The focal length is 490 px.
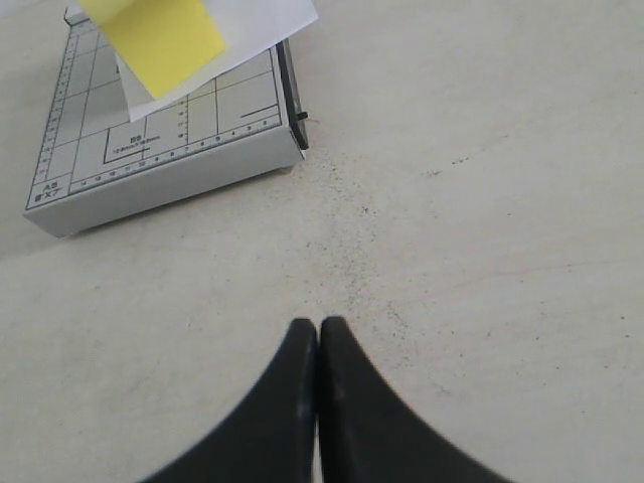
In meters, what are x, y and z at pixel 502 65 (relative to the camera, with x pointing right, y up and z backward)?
(0.112, 0.095, -0.307)

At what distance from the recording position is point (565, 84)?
285 millimetres

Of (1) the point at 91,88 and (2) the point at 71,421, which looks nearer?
(2) the point at 71,421

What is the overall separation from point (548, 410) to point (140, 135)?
0.271 meters

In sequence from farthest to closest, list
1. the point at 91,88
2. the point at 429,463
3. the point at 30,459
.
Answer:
the point at 91,88 > the point at 30,459 > the point at 429,463

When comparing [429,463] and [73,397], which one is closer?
[429,463]

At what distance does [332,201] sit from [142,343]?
13.3 centimetres

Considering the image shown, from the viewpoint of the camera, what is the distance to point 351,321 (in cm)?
24.7

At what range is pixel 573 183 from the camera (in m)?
0.251

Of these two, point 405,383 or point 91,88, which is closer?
point 405,383

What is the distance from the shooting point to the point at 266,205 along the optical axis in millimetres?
304

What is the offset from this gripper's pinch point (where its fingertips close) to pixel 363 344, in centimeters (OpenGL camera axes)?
(2.1, -2.8, -11.9)

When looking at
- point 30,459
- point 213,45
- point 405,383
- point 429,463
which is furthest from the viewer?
point 213,45

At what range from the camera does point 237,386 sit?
24.7 cm

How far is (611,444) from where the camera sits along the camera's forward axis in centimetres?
19.0

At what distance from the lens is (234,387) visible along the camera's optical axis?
24.7cm

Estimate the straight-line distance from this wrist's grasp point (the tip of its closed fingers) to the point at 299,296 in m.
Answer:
0.144

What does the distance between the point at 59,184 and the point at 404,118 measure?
0.220 m

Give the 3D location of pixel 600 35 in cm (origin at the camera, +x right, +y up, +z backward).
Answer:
(16.6, 10.9, -29.6)

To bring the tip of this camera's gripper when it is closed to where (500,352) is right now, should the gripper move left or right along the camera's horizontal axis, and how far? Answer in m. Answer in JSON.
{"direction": "right", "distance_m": 0.079}

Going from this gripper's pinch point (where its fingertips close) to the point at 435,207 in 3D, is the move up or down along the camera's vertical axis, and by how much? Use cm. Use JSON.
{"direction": "up", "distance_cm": 3.9}

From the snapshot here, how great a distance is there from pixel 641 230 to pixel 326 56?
231mm

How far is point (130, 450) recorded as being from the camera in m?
0.247

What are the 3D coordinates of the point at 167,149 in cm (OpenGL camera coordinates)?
(-9.3, 4.3, -30.3)

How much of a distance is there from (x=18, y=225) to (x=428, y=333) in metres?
0.305

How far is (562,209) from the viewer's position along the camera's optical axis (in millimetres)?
245

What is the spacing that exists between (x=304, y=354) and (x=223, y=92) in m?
0.253
